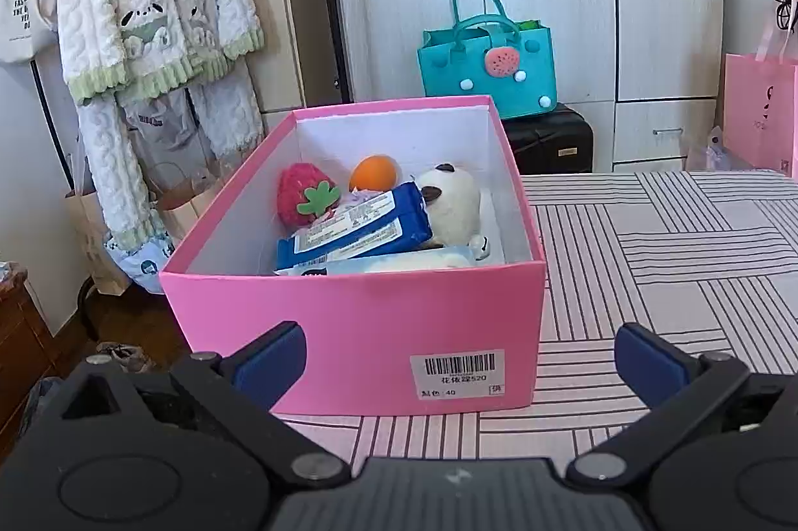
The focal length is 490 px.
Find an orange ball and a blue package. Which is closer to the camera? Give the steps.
Orange ball: pixel (375, 172), depth ~ 47.5 cm
Blue package: pixel (389, 222), depth ~ 36.4 cm
Depths: 36.4 < 47.5
Closer: blue package
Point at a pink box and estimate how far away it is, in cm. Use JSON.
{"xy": [364, 324], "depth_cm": 23.4}
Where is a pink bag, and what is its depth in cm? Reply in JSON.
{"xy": [770, 100], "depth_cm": 91.9}
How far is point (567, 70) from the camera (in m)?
1.23
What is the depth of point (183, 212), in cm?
104.1
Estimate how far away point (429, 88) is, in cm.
103.7
